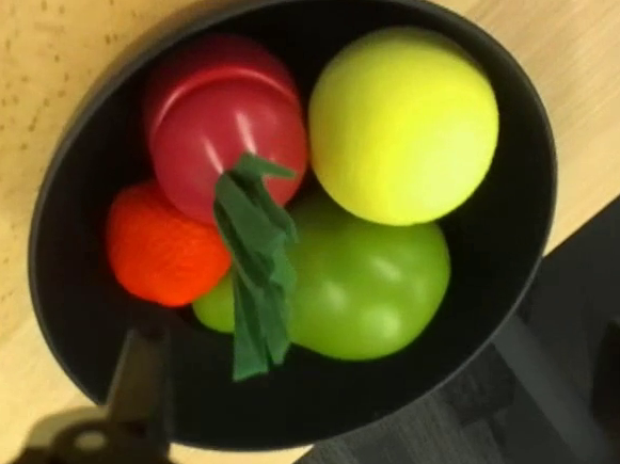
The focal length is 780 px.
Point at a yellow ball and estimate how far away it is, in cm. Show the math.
Position in the image: (403, 97)
Opposite edges: (403, 27), (403, 224)
Span in the image = 224 - 27 = 197 px
Real span ≈ 5.6 cm
Distance = focal length * real span / span in the image = 780 * 5.6 / 197 = 22.2 cm
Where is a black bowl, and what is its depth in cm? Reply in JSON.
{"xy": [318, 396], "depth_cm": 32.4}
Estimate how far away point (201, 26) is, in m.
0.19
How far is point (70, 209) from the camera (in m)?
0.25
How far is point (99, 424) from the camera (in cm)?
11.4
